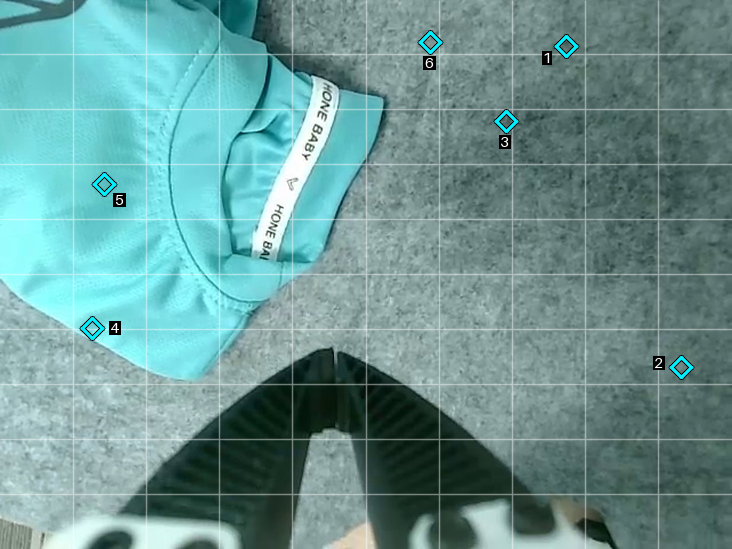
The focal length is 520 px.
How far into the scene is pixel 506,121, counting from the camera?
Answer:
19 centimetres
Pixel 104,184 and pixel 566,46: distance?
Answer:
17 centimetres
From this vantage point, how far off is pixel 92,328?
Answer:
19 centimetres
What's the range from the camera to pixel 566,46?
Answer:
18 centimetres
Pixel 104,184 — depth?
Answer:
18 centimetres
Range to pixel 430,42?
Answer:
19 centimetres
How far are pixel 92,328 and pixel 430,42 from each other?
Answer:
16 centimetres
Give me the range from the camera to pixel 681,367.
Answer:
21 centimetres
